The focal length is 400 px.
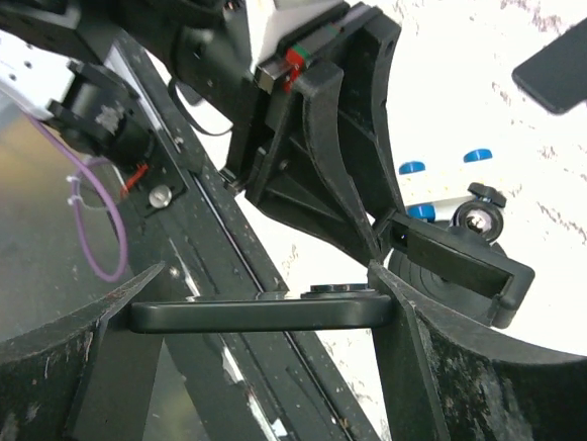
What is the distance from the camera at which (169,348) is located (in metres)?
0.44

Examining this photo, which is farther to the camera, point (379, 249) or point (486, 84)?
point (486, 84)

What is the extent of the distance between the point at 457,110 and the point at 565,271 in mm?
192

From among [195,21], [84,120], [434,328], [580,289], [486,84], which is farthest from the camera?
[486,84]

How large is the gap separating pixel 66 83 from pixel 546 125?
0.48 metres

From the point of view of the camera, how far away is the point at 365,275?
16.07 inches

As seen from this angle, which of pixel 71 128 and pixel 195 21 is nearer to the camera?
pixel 195 21

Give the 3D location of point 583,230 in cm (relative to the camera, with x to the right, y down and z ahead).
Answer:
(26.7, 0.9, 36.7)

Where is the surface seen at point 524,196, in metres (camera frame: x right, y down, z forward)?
(0.226, -0.023, 0.389)

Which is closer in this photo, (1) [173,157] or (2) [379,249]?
(2) [379,249]

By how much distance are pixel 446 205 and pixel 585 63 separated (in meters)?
0.20

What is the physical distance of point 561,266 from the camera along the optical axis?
363 mm

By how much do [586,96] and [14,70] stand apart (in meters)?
0.55

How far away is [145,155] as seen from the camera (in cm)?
51.5

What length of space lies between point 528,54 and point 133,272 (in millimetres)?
514

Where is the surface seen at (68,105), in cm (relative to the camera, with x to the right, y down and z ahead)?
(-22.8, -11.6, 39.3)

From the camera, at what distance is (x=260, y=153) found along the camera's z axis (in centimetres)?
19.3

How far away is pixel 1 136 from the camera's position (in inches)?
24.57

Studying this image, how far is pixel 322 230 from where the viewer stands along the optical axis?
0.23 meters

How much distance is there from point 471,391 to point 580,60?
1.534 ft

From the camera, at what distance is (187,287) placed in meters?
0.46

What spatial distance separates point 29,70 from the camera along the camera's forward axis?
14.26 inches

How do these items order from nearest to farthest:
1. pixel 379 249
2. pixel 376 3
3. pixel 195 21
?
pixel 195 21, pixel 379 249, pixel 376 3
